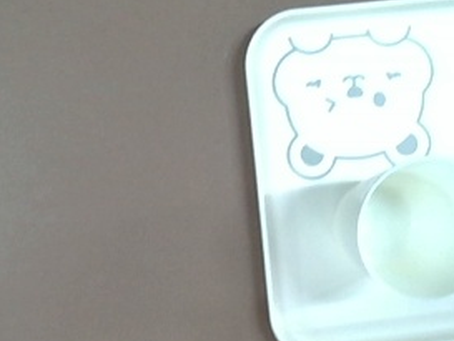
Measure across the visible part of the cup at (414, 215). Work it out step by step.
Physical size ≈ 8.8 cm
Edges: (392, 168), (451, 293)
Size in the image = sqrt((451 - 392)^2 + (293 - 168)^2) = 138 px
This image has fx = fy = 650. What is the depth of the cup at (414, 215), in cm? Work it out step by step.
Depth = focal length * physical size / size in the image = 650 * 8.8 / 138 = 41.4 cm
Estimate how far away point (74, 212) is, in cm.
41.4
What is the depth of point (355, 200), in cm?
40.3
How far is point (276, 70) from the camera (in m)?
0.406
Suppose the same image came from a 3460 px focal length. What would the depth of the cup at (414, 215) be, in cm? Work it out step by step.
Depth = focal length * physical size / size in the image = 3460 * 8.8 / 138 = 220.6 cm
